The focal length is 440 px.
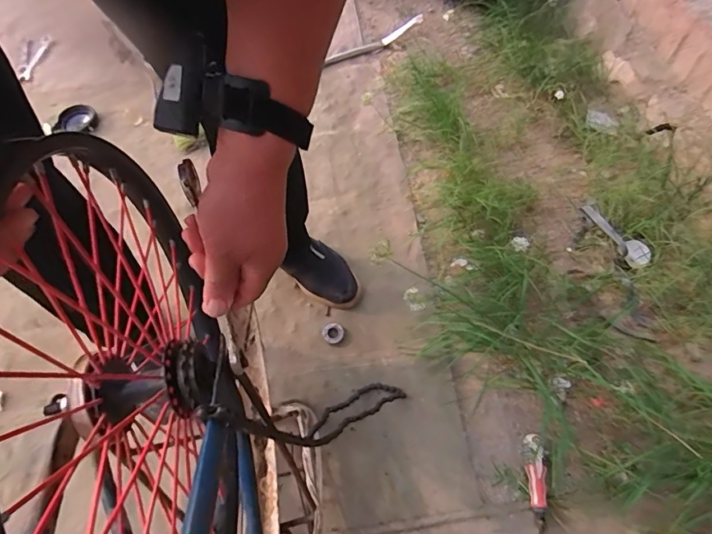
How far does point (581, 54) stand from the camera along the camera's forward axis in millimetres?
1118

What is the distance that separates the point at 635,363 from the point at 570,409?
15.3cm

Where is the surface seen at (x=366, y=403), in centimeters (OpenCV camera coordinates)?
(1.9, 24.2, 78.1)

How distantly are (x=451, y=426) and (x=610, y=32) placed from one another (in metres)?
1.05

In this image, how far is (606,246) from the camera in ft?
2.90

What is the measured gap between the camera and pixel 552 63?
1122 millimetres

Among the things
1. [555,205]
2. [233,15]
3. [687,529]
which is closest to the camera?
[233,15]

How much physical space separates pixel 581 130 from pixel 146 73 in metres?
1.15

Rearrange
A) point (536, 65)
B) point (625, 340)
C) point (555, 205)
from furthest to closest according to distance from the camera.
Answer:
point (536, 65) > point (555, 205) > point (625, 340)

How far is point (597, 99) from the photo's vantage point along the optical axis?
1.14 metres

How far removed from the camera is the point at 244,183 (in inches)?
12.69

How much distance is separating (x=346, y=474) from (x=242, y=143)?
0.61m

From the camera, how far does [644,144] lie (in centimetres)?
96.8

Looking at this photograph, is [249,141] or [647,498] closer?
[249,141]

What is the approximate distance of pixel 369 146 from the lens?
1.13 meters

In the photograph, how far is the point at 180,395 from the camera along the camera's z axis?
0.36 metres

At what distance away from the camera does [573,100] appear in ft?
3.52

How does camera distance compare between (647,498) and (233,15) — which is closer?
(233,15)

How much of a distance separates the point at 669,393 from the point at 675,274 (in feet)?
0.75

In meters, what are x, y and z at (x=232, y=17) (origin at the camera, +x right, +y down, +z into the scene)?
(-0.085, -0.173, 0.311)

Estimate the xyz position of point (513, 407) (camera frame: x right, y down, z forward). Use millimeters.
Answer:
(282, 251, 772)

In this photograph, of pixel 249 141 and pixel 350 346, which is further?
pixel 350 346

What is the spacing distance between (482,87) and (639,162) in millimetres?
451
